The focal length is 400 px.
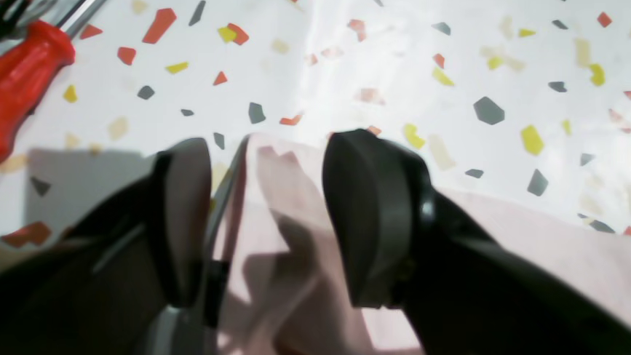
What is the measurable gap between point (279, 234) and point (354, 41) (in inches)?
4.03

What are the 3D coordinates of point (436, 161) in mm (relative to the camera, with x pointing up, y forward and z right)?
(7, 181, 53)

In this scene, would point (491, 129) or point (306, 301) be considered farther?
point (491, 129)

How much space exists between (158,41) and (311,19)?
2.83 inches

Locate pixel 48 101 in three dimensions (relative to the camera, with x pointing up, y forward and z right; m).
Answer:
(0.032, 0.157, -0.111)

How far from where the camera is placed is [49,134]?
0.153m

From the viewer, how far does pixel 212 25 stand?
7.16 inches

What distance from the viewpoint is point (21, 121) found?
0.500 ft

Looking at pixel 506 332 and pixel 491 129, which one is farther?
pixel 491 129

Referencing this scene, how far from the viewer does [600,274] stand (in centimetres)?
17.5

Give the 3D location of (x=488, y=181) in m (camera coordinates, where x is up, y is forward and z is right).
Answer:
(-0.002, 0.182, 0.076)

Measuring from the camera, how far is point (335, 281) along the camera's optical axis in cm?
13.9

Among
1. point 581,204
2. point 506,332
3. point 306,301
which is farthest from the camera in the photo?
point 581,204

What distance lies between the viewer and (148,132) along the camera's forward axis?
6.35 inches

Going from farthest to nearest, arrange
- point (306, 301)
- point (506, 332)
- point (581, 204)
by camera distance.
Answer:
point (581, 204) > point (306, 301) > point (506, 332)

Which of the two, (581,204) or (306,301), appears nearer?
(306,301)

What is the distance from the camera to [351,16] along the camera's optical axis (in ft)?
0.646

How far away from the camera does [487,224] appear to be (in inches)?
6.84

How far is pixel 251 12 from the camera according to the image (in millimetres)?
188

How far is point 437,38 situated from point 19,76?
0.602 ft

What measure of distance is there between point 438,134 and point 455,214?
0.358 feet

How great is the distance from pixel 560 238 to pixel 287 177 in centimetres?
12.2

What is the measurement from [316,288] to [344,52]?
0.365 ft
